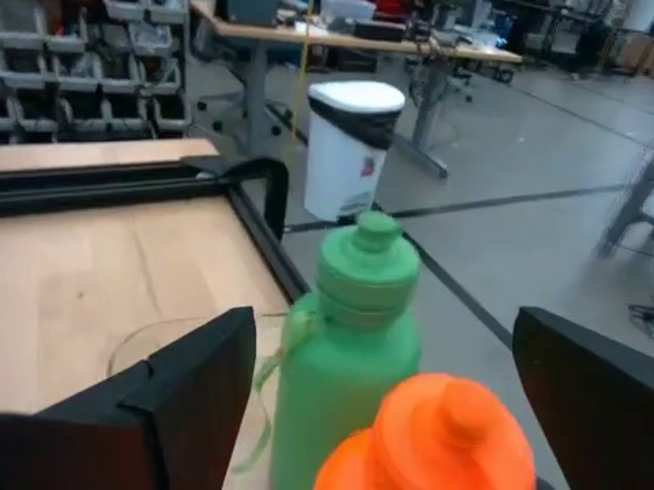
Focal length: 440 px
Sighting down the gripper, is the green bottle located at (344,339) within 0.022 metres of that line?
no

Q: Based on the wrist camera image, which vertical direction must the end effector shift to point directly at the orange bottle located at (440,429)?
Should be down.

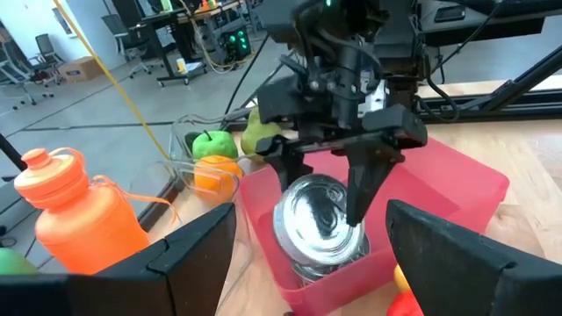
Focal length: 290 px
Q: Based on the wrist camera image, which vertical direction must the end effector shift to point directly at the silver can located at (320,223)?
Should be down.

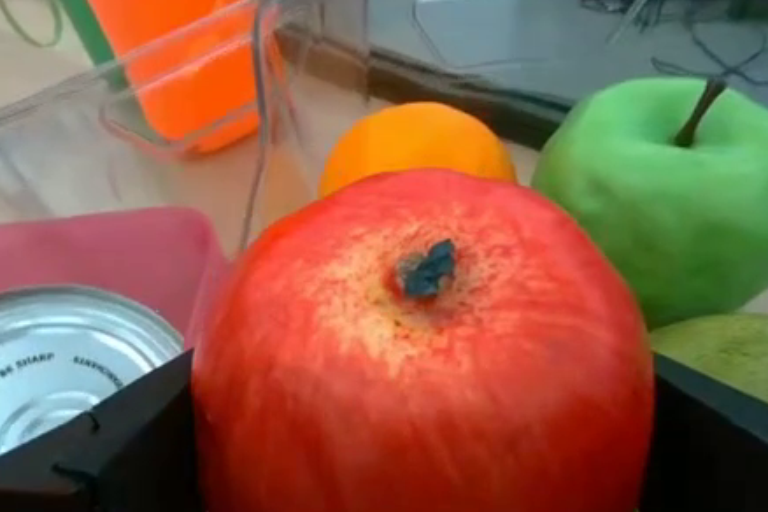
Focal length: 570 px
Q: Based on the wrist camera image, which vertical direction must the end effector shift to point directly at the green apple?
Should be up.

